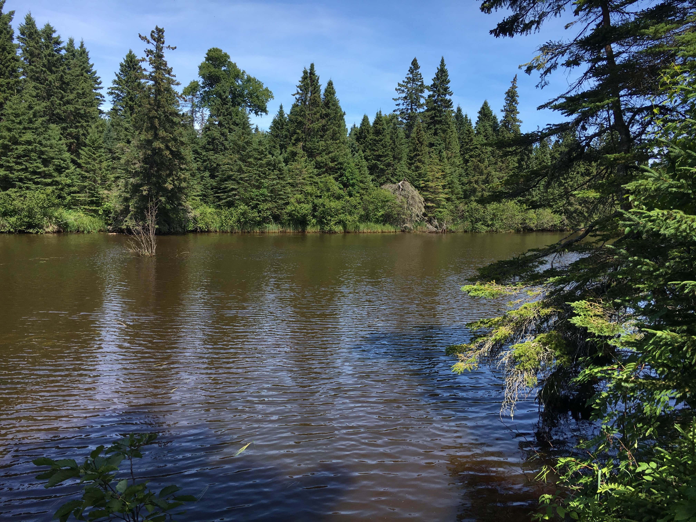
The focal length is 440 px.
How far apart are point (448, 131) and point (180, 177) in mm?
45945

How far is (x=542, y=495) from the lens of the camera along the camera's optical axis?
5031 millimetres

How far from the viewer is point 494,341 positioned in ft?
21.7

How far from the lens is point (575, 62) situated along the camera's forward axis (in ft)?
23.5

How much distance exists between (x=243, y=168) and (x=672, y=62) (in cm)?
4682

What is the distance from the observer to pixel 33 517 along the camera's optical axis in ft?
15.2

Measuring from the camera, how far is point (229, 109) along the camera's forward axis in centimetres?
5725

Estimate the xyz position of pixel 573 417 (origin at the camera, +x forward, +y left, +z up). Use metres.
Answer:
(7.26, -3.70, -2.58)

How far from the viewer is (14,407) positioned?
283 inches

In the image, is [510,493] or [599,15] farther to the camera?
[599,15]

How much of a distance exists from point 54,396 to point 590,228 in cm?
917

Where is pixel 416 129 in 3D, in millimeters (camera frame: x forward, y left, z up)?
(63375, -9767, 18803)

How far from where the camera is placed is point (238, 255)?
91.9 ft

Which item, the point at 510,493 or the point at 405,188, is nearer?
the point at 510,493

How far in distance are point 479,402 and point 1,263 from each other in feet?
77.4

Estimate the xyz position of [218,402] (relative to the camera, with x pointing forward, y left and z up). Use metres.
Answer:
(7.62, 2.23, -2.44)

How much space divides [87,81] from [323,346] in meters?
59.5

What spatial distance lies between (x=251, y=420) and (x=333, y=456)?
5.33 feet

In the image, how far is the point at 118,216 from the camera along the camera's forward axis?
41.1m

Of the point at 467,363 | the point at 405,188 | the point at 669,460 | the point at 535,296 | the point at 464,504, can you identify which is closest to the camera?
the point at 669,460

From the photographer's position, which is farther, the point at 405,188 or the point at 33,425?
the point at 405,188

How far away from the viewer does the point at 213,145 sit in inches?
2207

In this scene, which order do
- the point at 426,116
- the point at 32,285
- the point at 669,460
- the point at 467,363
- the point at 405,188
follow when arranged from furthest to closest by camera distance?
the point at 426,116, the point at 405,188, the point at 32,285, the point at 467,363, the point at 669,460
